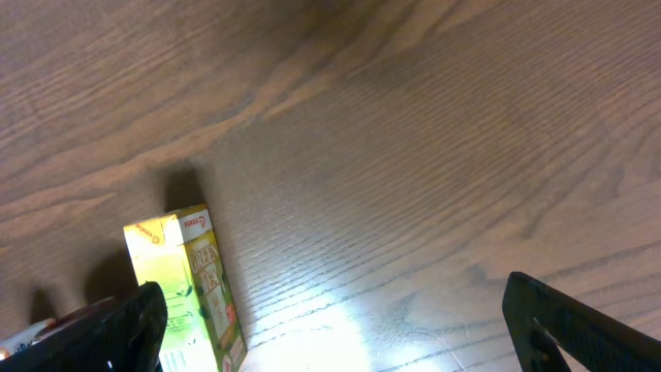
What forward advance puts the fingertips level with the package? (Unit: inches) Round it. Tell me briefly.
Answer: Looks like 4 inches.
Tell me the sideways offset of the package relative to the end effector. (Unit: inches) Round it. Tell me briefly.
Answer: About 4 inches left, I think.
